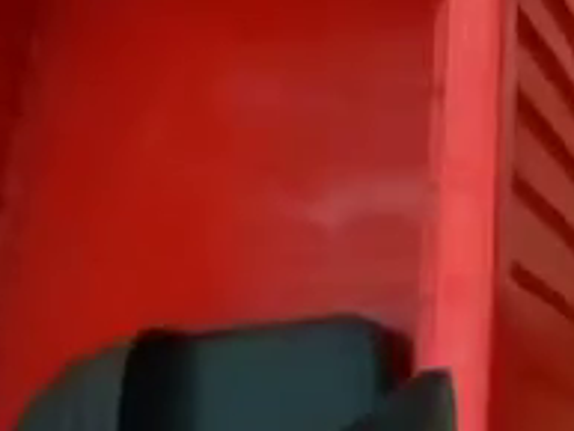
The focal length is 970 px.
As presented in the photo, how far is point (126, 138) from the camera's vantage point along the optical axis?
25.20 inches

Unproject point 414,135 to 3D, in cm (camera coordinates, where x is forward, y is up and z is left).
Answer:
(51.4, 4.3, -6.9)

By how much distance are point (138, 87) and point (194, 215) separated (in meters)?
0.11

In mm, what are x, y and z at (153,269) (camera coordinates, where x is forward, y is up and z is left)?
(592, -31, 73)

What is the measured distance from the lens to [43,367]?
1.993 ft

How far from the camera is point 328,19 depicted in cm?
57.8

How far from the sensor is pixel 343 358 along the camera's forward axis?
1.543 feet

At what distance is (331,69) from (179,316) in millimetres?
163

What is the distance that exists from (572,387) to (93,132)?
39.8 cm

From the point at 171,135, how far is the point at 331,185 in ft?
0.42

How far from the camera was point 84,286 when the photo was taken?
2.015 ft

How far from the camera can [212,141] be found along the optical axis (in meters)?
0.60

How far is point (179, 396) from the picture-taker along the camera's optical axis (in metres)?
0.51

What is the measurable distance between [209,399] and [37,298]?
17.2 cm

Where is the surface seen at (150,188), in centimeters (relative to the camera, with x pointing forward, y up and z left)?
(61.5, 1.6, 7.7)

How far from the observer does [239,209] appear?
57.0 centimetres

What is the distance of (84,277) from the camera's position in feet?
2.02

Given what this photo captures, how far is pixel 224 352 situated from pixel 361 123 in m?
0.14
